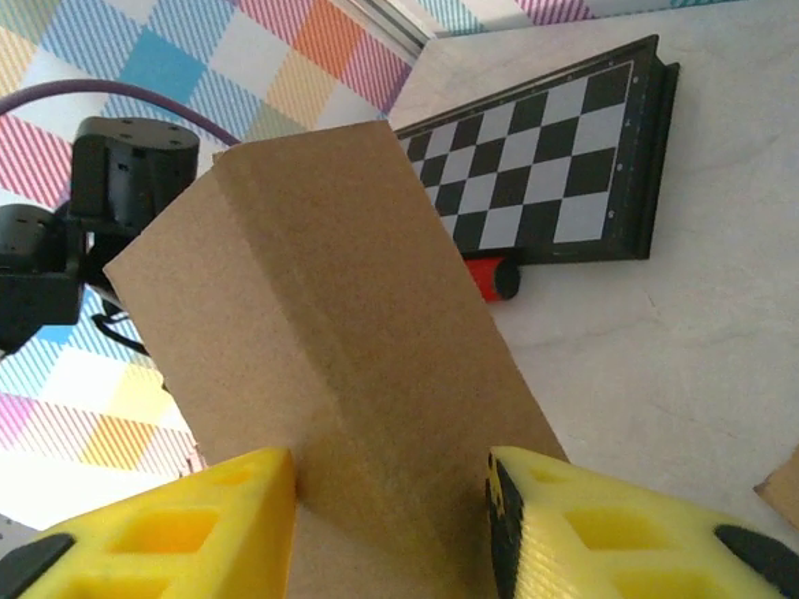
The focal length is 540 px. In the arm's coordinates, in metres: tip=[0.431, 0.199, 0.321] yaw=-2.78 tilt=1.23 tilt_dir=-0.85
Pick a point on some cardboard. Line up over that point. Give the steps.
Cardboard: pixel (303, 301)
Where the gripper would land: (389, 475)
Error right in the picture ≈ 0.003 m
Error up in the picture ≈ 0.023 m
Picture right, in the arm's axes = (cos(yaw), sin(yaw)) = (cos(-2.78), sin(-2.78)) = (-0.935, -0.354)
Picture up, in the arm's axes = (-sin(yaw), cos(yaw)) = (0.354, -0.935)
Move = error right × picture right + error up × picture up = 0.003 × (-0.935, -0.354) + 0.023 × (0.354, -0.935) = (0.005, -0.023) m
Target = tip + move = (0.431, 0.199) + (0.005, -0.023) = (0.436, 0.176) m
Distance to move = √(0.005² + (-0.023)²) = 0.024 m
Lined up to begin with (within 0.02 m)? 0.024 ≥ 0.02, so no
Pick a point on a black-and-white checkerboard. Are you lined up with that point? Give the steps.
Black-and-white checkerboard: pixel (526, 171)
Where the gripper would land: (389, 475)
Error right in the picture ≈ -0.083 m, ignoring height (the point only appears right of the landing spot because of the viewpoint)
Error up in the picture ≈ 0.330 m
Picture right, in the arm's axes = (cos(yaw), sin(yaw)) = (cos(-2.78), sin(-2.78)) = (-0.935, -0.354)
Picture up, in the arm's axes = (-sin(yaw), cos(yaw)) = (0.354, -0.935)
Move = error right × picture right + error up × picture up = -0.083 × (-0.935, -0.354) + 0.330 × (0.354, -0.935) = (0.194, -0.279) m
Target = tip + move = (0.431, 0.199) + (0.194, -0.279) = (0.625, -0.080) m
Distance to move = √(0.194² + (-0.279)²) = 0.340 m
Lined up (within 0.02 m)? 0.340 ≥ 0.02, so no
